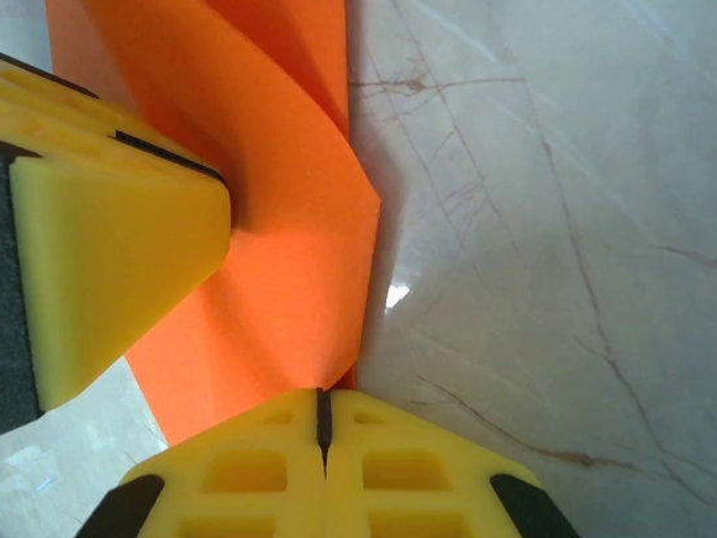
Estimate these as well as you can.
* **tool tip to the orange sheet @ <214, 4> (cm):** 7
